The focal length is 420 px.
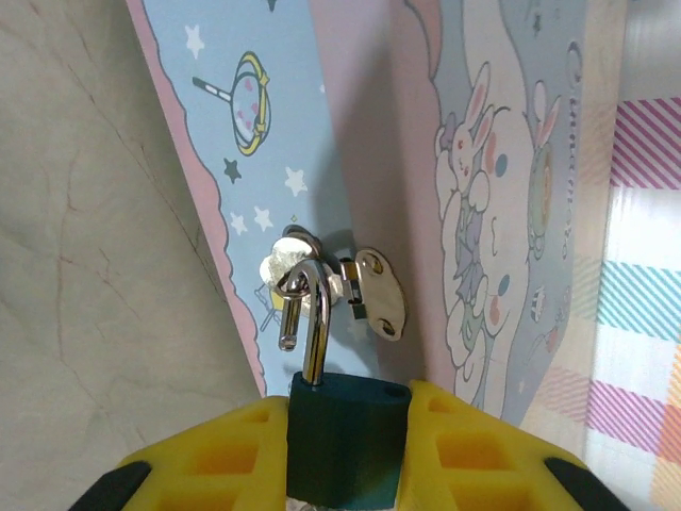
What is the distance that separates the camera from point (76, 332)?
0.123 m

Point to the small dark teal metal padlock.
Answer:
(346,448)

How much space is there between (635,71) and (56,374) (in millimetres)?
509

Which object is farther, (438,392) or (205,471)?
(438,392)

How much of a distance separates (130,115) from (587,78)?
1.217 feet

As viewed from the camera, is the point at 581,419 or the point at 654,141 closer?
the point at 654,141

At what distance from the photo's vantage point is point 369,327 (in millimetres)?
99

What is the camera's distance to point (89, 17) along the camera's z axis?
0.111 meters

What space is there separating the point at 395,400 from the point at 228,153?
0.234 ft

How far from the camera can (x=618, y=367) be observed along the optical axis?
52.3 centimetres

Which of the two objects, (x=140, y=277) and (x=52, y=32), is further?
(x=140, y=277)

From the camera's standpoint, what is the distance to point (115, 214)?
0.125 meters

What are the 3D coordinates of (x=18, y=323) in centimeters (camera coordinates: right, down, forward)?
(-8.7, 1.8, 11.3)

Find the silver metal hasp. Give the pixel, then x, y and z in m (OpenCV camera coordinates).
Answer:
(378,293), at (0.009, 0.008, 0.093)

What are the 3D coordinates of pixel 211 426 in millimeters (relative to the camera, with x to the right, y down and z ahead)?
(-22, 30, 73)

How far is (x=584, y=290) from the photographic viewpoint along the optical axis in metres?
0.454

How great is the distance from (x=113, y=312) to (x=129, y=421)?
39mm

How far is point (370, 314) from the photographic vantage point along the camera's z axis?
9.6 cm

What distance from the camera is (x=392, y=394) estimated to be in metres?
0.083
